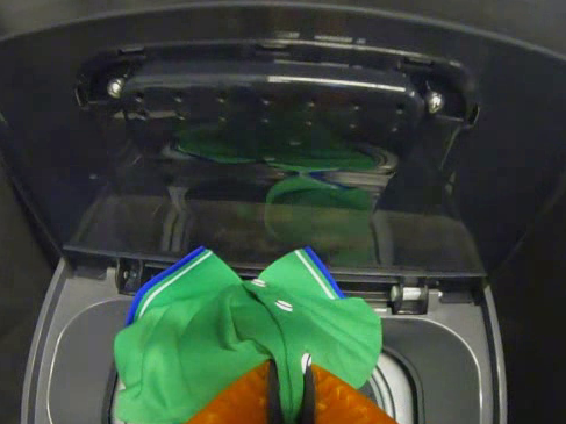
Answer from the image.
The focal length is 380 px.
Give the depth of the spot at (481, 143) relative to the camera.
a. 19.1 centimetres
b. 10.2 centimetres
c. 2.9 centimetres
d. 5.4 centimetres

a

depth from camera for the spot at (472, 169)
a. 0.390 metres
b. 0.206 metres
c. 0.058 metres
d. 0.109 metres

b

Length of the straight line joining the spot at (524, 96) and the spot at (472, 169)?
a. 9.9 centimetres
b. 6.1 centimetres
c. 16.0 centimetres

b

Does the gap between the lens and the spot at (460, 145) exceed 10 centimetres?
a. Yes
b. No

a

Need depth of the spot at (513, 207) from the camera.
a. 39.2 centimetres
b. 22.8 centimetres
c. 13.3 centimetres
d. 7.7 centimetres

b

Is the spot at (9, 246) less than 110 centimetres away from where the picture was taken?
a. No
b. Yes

b

